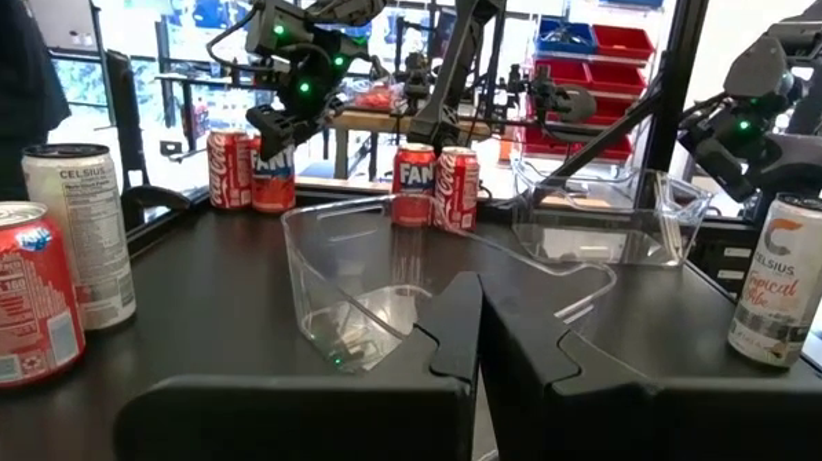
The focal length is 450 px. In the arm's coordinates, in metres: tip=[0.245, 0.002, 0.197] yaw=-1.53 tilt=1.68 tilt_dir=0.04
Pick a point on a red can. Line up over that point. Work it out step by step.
Red can: pixel (39, 343)
Spot straight below the gripper: below the picture
Gap right in the picture ≈ -0.286 m
Gap up in the picture ≈ 0.181 m
Picture right, in the arm's axes = (cos(yaw), sin(yaw)) = (cos(-1.53), sin(-1.53)) = (0.041, -0.999)
Picture up, in the arm's axes = (-sin(yaw), cos(yaw)) = (0.999, 0.041)
Move = gap right × picture right + gap up × picture up = -0.286 × (0.041, -0.999) + 0.181 × (0.999, 0.041) = (0.169, 0.293) m
Target = tip + move = (0.245, 0.002) + (0.169, 0.293) = (0.414, 0.295) m
Distance to move = √(0.169² + 0.293²) = 0.338 m
Lined up already (within 0.02 m)? 0.338 ≥ 0.02, so no
